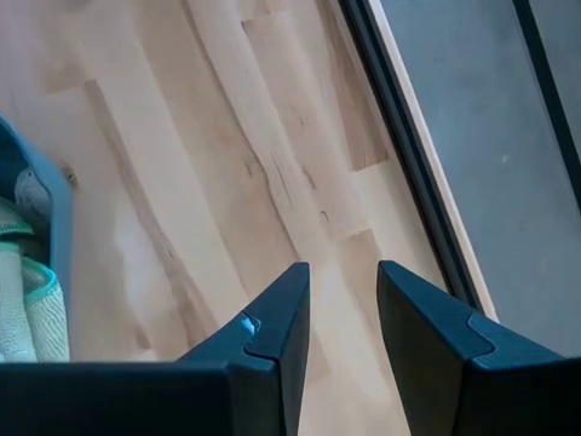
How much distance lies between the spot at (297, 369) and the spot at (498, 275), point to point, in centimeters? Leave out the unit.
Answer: 155.0
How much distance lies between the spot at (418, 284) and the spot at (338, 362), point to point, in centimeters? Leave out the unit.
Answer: 30.9
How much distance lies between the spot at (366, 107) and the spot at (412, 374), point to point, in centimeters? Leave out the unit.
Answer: 33.5
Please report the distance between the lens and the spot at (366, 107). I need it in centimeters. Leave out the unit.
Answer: 38.0
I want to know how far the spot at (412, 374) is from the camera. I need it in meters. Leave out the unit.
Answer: 0.080
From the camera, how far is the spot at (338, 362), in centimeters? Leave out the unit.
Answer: 37.1
